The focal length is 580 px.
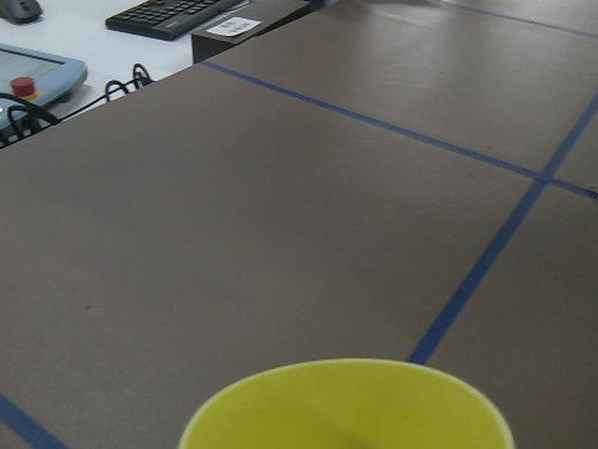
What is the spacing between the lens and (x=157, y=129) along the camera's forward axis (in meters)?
0.546

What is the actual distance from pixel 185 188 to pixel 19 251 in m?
0.132

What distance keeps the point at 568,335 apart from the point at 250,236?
22.2 centimetres

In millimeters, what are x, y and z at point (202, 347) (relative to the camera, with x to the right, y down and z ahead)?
(-57, 73, 341)

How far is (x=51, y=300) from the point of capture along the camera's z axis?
36.9 cm

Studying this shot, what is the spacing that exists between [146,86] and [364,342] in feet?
1.333

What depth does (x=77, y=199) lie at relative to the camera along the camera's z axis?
455mm

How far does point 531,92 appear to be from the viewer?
2.091 ft

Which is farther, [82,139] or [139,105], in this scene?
[139,105]

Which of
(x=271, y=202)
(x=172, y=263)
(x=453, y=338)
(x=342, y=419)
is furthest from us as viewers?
(x=271, y=202)

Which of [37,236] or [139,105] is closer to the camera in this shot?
[37,236]

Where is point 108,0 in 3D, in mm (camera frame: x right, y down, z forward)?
(-347, -408, 1062)

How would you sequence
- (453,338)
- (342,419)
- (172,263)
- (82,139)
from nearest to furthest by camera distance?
(342,419) < (453,338) < (172,263) < (82,139)

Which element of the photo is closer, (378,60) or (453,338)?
(453,338)

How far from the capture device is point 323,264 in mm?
402

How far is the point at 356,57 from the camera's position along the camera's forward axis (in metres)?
0.701

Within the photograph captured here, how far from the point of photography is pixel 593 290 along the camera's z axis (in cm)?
38.7

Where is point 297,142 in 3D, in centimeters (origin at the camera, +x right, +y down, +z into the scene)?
(-0.1, -7.6, 53.6)

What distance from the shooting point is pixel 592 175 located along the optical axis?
0.502 metres

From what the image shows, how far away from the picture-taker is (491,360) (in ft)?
1.108

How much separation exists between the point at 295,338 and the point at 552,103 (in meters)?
0.431

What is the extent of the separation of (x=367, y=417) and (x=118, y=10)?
1.019m

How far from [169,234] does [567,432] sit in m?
0.285
